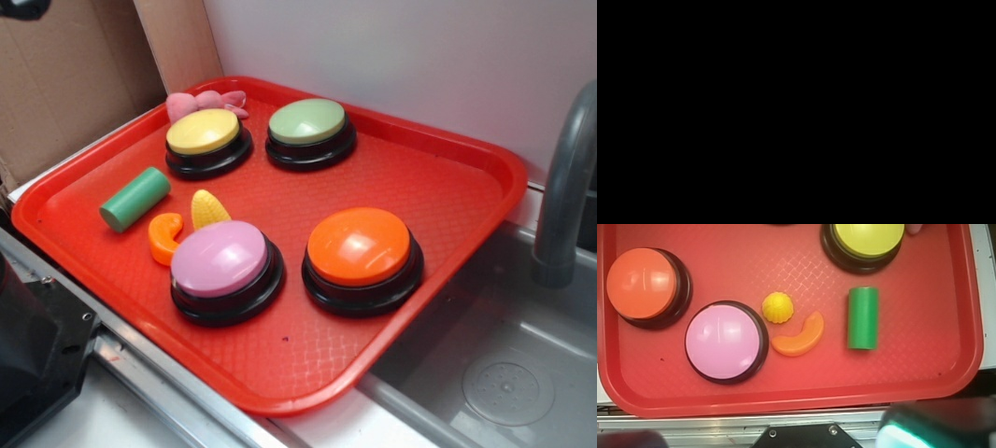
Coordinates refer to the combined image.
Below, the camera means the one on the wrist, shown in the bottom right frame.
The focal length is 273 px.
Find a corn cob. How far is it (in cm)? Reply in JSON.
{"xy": [778, 308], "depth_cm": 27.3}
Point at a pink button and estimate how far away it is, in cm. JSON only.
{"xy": [726, 341], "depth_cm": 25.6}
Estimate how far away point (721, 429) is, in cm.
28.1
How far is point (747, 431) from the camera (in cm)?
28.0
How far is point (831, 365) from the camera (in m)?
0.290
